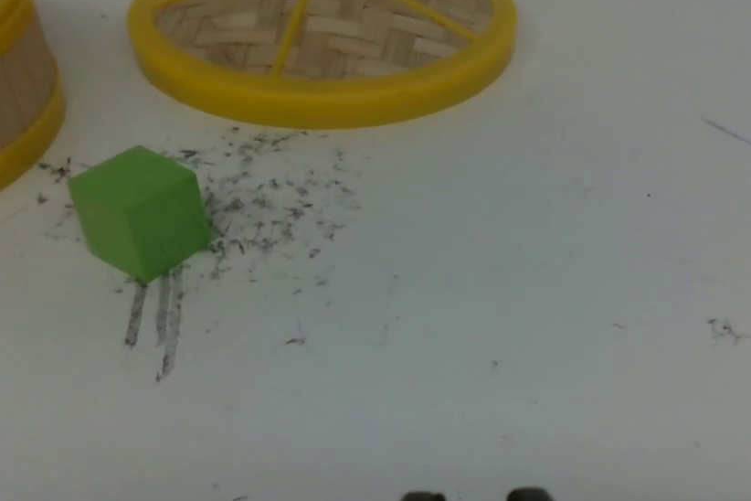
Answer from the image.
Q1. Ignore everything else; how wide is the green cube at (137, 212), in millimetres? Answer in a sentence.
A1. The green cube at (137, 212) has a width of 44 millimetres.

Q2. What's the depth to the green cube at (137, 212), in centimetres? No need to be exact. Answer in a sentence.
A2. The green cube at (137, 212) sits 27 centimetres from the camera.

